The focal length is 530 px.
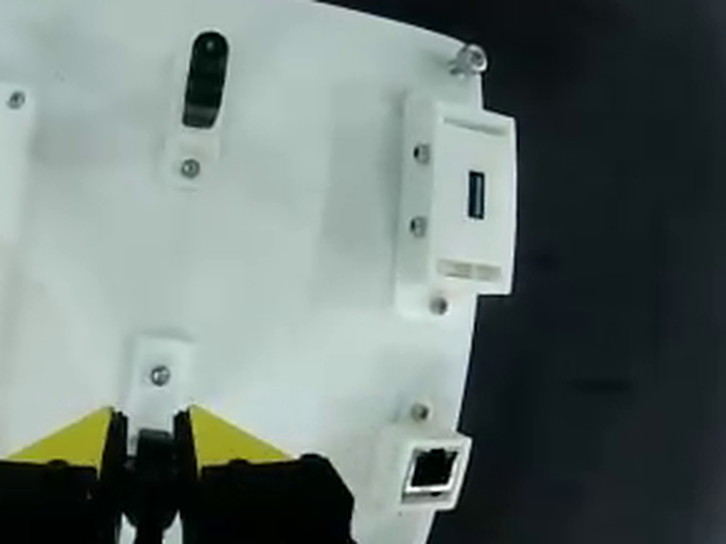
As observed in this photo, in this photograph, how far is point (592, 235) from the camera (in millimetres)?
191

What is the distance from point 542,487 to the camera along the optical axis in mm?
183

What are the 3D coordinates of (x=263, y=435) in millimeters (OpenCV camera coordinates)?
(-25, 45, 139)

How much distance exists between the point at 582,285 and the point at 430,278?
86 millimetres

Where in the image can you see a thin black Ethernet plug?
[145,502]

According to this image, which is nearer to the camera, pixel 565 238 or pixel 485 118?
pixel 485 118

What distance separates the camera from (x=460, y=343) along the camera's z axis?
161mm

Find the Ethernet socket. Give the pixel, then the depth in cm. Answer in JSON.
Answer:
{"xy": [432, 467], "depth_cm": 14.0}

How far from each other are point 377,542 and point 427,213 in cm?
9.9

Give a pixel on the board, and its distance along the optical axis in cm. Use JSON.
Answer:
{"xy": [56, 215], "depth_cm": 11.9}

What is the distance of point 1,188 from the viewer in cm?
11.1

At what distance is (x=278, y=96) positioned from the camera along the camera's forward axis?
0.465ft

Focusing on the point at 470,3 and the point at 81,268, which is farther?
the point at 470,3

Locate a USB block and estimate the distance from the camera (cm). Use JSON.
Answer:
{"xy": [477, 198], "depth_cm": 14.0}

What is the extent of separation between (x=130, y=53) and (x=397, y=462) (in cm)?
13.5

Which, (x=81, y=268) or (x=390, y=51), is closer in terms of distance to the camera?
(x=81, y=268)

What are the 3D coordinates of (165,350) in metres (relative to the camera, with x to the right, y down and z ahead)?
(-0.050, 0.021, 0.129)

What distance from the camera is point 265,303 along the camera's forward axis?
0.456ft

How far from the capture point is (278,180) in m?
0.141

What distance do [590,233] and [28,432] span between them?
19.9 cm

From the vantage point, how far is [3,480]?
0.063 meters
